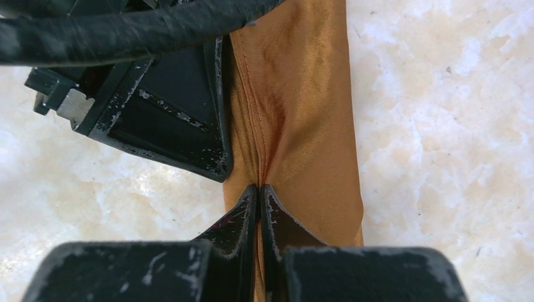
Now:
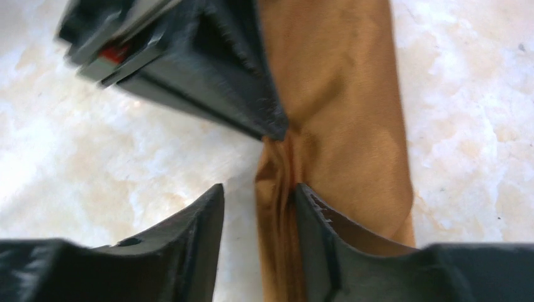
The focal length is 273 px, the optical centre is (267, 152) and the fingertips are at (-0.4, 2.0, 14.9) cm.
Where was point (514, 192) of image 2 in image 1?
[433, 193]
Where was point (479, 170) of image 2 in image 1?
[407, 174]
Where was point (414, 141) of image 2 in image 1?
[357, 149]
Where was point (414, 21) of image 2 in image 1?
[360, 41]
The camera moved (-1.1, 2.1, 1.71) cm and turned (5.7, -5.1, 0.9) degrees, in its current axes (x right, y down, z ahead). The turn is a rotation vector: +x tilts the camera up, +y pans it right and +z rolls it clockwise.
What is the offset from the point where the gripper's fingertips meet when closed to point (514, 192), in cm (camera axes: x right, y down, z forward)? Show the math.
Match in image 1: (433, 193)
Lens distortion: small
With the camera's turn undone = (433, 193) rotated by (-5.7, 5.1, -0.9) degrees = (473, 222)
Shift in x = 473 - 514 = -41 px
Pixels from centre = 473 - 267 = 206 px
Depth = (focal length × move right - pixels from centre × move ahead) / shift = (273 × (-1.1) - 206 × 1.71) / (-41) = (-300.3 - 352.26) / (-41) = -652.56 / (-41) = 15.9 cm
Right of the camera ≈ 14.6 cm
Down from the camera ≈ 2.4 cm
From the fingertips = (right, down, depth) - fingertips = (14.6, 2.4, 15.9) - (-0.4, 2.0, 14.9) = (15.0, 0.4, 1.0) cm
Would closing now pinch that exact spot? no
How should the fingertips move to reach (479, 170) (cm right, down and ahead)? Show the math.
Match in image 1: (407, 174)
Lens distortion: small
With the camera's turn undone = (407, 174) rotated by (-5.7, 5.1, -0.9) degrees = (442, 201)
Shift in x = 442 - 479 = -37 px
Pixels from centre = 442 - 267 = 175 px
Depth = (focal length × move right - pixels from centre × move ahead) / shift = (273 × (-1.1) - 175 × 1.71) / (-37) = (-300.3 - 299.25) / (-37) = -599.55 / (-37) = 16.2 cm
Right of the camera ≈ 12.8 cm
Down from the camera ≈ 1.0 cm
From the fingertips = (right, down, depth) - fingertips = (12.8, 1.0, 16.2) - (-0.4, 2.0, 14.9) = (13.2, -1.0, 1.3) cm
Would closing now pinch that exact spot? no
